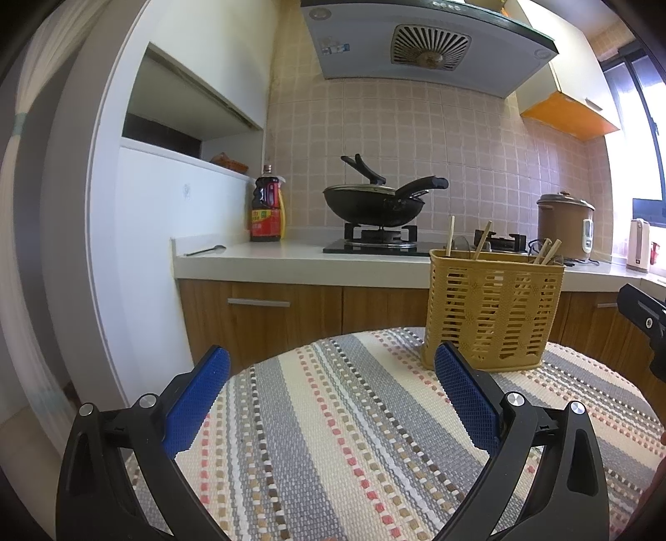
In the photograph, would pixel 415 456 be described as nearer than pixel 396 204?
Yes

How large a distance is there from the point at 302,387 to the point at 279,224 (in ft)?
2.433

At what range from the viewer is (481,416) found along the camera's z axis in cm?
6.5

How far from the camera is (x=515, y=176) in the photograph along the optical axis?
90.3cm

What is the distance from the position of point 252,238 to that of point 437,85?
1.072 metres

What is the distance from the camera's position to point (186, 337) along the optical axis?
57.1 cm

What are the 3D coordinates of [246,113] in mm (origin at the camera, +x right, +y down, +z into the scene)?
(-329, -621, 800)

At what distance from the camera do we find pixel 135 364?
15.01 inches

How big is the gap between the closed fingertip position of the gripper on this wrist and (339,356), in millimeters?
226

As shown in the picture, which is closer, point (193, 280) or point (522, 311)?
point (522, 311)

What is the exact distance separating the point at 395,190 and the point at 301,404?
0.538 m

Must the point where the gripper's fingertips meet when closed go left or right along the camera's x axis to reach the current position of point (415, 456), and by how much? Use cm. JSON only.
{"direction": "right", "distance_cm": 7.1}

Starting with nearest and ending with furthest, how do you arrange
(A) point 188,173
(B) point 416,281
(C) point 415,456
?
(C) point 415,456 → (B) point 416,281 → (A) point 188,173

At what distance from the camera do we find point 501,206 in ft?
3.097

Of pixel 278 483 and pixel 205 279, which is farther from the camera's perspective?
pixel 205 279

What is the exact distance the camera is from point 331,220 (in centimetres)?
105.2

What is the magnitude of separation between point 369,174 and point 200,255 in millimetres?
516

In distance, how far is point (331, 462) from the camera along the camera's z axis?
17.2cm

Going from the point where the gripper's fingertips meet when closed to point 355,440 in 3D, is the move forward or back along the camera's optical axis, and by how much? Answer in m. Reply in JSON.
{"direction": "forward", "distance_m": 0.065}

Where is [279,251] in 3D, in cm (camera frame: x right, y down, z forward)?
(-13.1, -6.2, 62.8)

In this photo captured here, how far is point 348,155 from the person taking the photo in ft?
3.242

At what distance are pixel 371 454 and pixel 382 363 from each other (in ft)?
0.499

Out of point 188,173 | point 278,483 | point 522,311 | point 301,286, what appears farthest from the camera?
point 188,173

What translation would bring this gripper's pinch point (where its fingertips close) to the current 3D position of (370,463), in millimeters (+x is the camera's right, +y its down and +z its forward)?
(31, 120, 38)

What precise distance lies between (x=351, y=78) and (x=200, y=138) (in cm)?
75.7

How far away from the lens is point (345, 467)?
166 mm

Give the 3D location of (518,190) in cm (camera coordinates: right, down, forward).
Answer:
(86.5, -39.8, 91.4)
